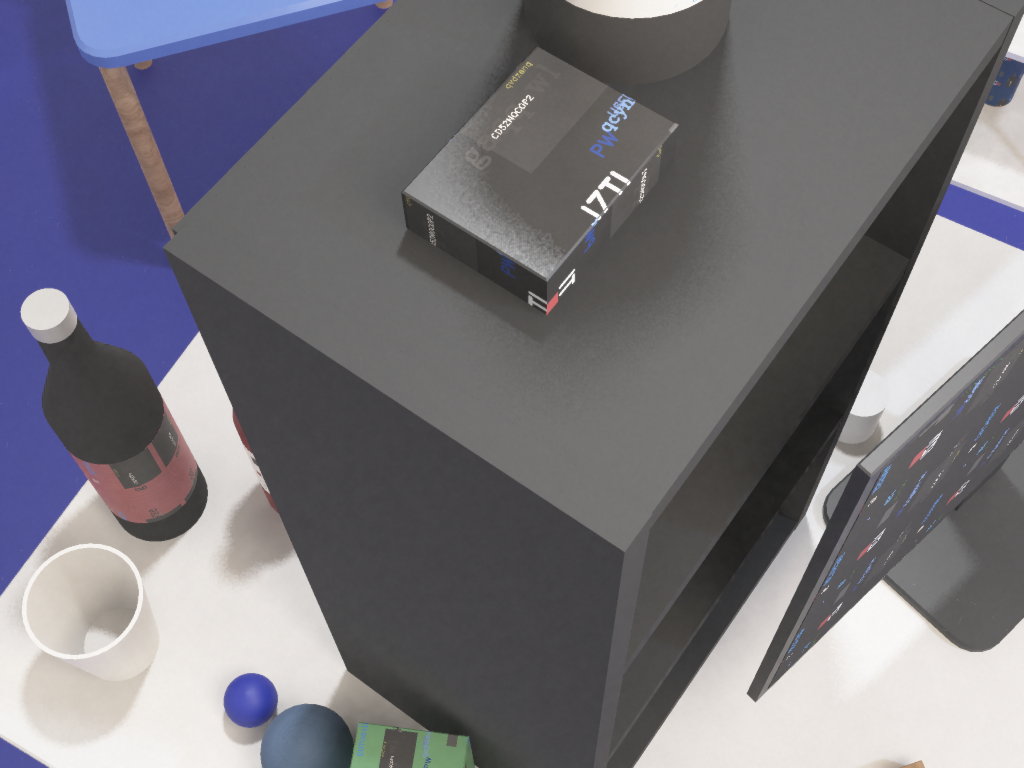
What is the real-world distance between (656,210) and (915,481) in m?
0.240

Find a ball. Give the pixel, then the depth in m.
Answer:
[250, 700], 1.028 m

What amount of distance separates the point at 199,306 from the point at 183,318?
139.7 centimetres

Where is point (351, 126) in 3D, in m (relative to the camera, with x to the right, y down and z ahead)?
(-0.066, -0.105, 0.579)

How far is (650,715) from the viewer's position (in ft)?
3.407

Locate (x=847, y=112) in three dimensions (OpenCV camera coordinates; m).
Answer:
(0.137, -0.111, 0.577)

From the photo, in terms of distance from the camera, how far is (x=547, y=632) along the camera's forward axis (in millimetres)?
634

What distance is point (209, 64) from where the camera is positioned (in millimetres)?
2146

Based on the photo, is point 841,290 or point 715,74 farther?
point 841,290

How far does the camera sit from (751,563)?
109.1 centimetres

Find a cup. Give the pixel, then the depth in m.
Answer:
(92, 612), 1.086 m

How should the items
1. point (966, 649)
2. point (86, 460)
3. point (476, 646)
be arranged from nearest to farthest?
point (476, 646)
point (86, 460)
point (966, 649)

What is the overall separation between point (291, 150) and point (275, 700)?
22.75 inches

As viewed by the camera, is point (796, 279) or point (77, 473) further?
point (77, 473)

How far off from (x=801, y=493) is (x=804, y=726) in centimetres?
17.2

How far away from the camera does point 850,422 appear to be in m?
1.124

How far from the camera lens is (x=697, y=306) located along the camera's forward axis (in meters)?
0.536

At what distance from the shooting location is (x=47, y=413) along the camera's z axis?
96.6 cm

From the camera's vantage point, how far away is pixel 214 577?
1113 millimetres
